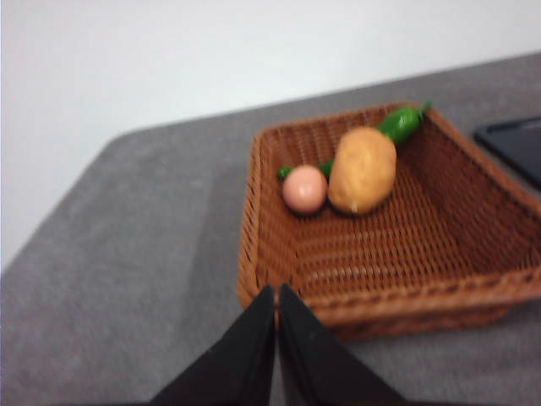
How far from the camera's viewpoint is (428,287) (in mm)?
203

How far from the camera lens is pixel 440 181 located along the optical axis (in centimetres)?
34.8

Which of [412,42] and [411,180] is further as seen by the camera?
[412,42]

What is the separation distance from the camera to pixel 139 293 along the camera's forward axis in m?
0.336

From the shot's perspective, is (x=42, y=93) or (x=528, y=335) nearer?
(x=528, y=335)

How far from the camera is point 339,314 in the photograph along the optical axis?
202 millimetres

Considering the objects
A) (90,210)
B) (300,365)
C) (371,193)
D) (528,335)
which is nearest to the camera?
(300,365)

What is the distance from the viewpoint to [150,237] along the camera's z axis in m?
0.407

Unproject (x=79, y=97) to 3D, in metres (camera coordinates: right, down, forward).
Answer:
(-0.349, -0.187, 0.684)

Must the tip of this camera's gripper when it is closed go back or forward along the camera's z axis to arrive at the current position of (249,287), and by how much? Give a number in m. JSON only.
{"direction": "forward", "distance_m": 0.102}

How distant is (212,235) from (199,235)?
1.5cm

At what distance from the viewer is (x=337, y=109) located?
0.637m

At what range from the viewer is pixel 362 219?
0.352 metres

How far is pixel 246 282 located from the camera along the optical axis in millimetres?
231

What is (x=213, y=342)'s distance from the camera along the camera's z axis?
27.6cm

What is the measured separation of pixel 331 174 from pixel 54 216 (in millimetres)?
361

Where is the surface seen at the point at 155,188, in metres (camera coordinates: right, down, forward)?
(-0.158, -0.020, 0.504)

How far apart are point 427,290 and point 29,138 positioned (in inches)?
29.84

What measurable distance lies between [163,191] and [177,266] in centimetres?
16.3

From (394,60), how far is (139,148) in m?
0.472

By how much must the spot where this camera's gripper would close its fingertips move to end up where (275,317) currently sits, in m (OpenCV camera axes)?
(-0.001, 0.003, -0.012)

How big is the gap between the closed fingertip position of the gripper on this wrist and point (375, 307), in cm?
9.6

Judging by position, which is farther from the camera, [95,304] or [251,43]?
[251,43]

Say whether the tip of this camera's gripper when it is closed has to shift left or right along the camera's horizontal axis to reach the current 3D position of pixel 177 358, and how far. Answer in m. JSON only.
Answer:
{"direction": "left", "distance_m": 0.071}

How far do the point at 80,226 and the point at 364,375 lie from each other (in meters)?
0.452

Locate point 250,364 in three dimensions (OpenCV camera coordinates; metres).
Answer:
(-0.005, 0.033, 0.079)

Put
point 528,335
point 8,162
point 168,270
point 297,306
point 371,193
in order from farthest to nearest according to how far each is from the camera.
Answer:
point 8,162, point 168,270, point 371,193, point 528,335, point 297,306
